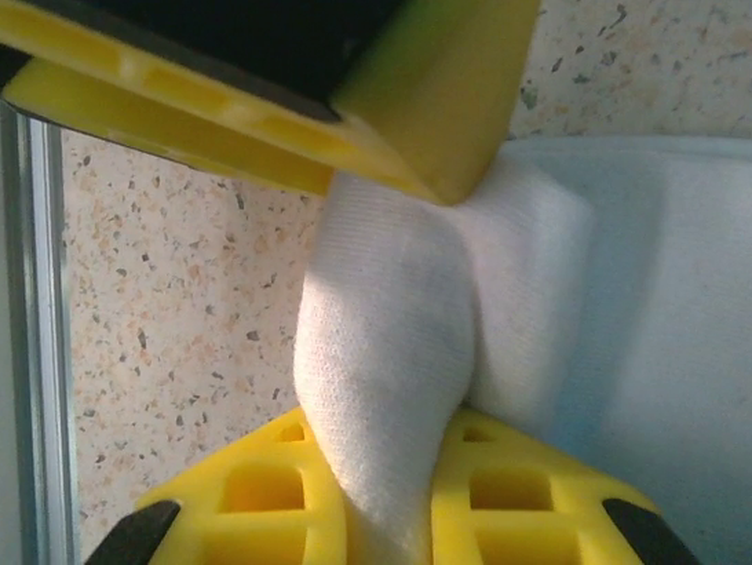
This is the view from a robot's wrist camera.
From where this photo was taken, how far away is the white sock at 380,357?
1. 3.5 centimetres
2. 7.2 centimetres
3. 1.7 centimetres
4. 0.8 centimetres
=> 2
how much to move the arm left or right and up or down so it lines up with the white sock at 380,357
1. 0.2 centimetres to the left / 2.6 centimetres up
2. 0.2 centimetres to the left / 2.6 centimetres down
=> 1
